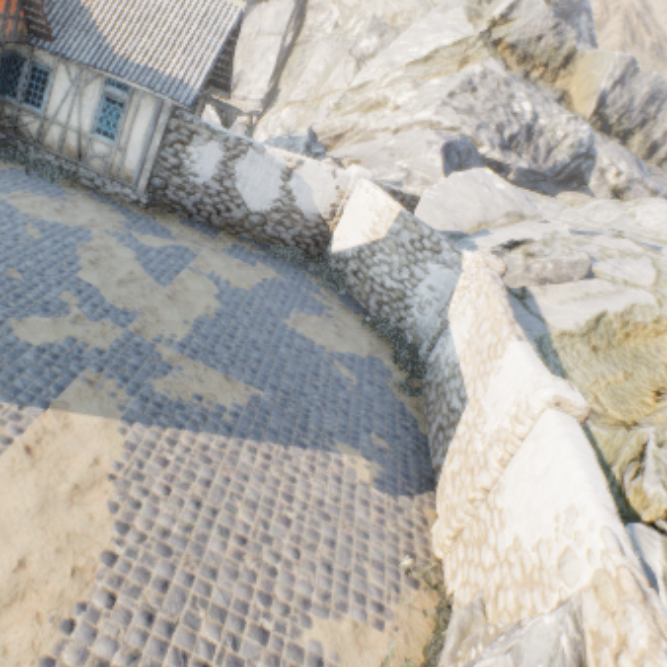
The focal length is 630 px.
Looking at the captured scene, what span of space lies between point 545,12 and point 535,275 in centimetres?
2514

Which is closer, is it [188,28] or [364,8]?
[188,28]

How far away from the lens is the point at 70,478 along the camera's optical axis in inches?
326

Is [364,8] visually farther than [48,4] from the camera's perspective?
Yes

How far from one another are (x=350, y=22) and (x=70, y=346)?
39.1 meters

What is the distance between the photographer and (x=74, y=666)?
636 centimetres

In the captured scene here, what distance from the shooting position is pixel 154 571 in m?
7.77

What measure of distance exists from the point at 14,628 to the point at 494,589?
5.71 m

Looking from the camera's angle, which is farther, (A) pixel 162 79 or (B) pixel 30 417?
(A) pixel 162 79

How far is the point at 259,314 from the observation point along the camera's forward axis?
15.3 m

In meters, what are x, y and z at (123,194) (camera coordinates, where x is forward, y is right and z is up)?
(17.97, -6.36, 4.22)

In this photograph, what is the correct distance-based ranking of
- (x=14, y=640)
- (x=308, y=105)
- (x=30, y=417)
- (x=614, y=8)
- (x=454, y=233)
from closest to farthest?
(x=14, y=640) < (x=30, y=417) < (x=454, y=233) < (x=308, y=105) < (x=614, y=8)

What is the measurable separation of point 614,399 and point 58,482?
10.9 metres

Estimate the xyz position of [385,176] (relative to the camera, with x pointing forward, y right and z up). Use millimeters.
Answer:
(23539, 1788, 5871)

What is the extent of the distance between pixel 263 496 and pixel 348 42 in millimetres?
37625

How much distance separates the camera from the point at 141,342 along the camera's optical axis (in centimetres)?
1191

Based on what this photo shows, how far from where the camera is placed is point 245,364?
12983mm

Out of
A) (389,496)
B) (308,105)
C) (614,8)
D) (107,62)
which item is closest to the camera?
(389,496)

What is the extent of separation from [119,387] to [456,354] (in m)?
7.27

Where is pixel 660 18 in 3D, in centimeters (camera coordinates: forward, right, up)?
(8151, 3872, 3863)

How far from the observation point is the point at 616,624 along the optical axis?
6.48 metres

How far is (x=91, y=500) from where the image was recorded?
322 inches

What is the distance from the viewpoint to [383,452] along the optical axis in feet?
40.9
